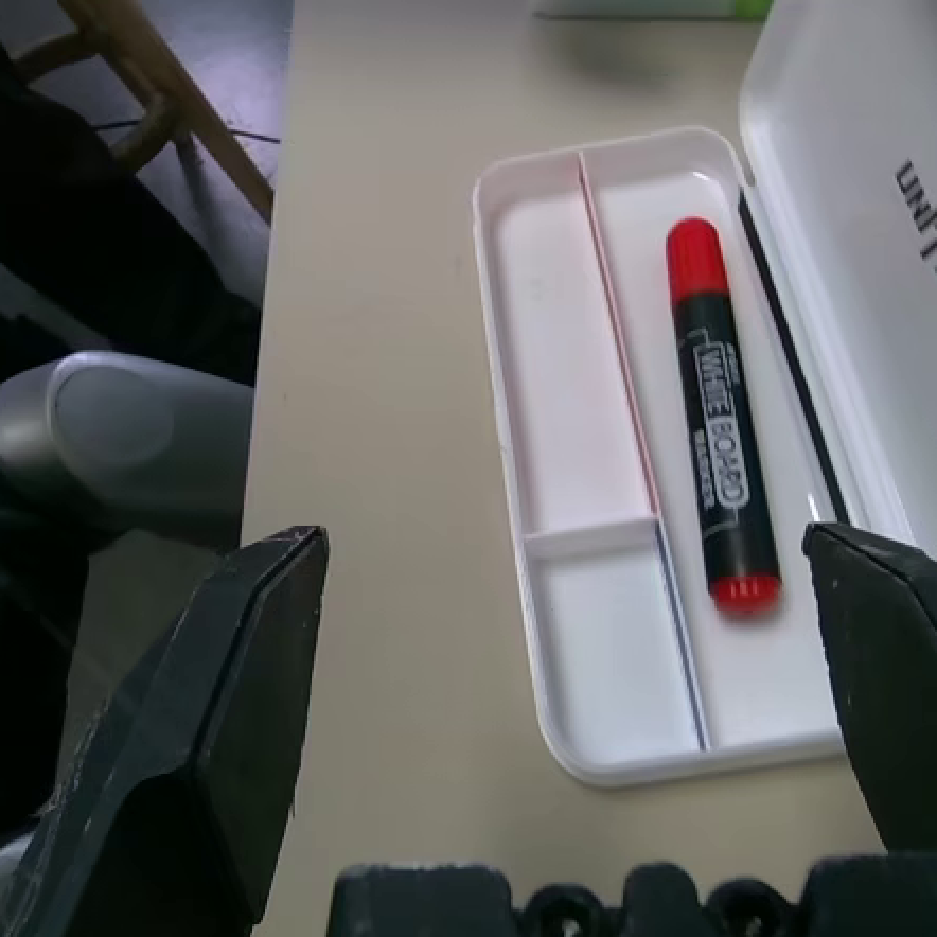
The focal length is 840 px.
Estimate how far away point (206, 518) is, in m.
0.446
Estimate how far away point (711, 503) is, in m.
0.215
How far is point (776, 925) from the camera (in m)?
0.060
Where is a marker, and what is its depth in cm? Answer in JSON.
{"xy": [723, 454], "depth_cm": 21.9}
